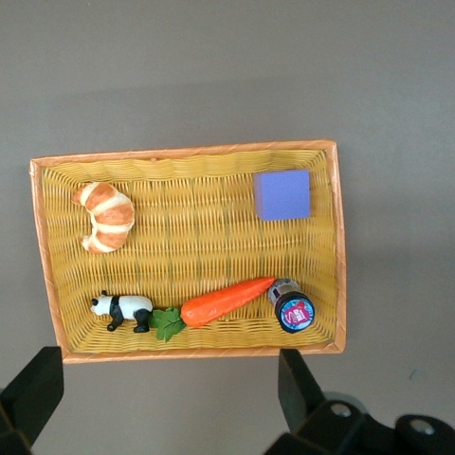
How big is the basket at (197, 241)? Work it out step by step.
True size: about 39.6 cm
Edge pixels: (43, 261), (343, 245)
Size in the image = sqrt((343 - 43)^2 + (261 - 245)^2) = 300 px
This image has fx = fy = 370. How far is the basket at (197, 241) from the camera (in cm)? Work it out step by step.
Distance from the camera = focal length * true size / size in the image = 370 * 39.6 / 300 = 48.8 cm
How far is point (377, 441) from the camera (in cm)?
9.9
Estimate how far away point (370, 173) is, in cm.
52.5
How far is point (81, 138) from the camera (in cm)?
52.9
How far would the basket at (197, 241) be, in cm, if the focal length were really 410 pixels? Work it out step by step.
Distance from the camera = focal length * true size / size in the image = 410 * 39.6 / 300 = 54.1 cm
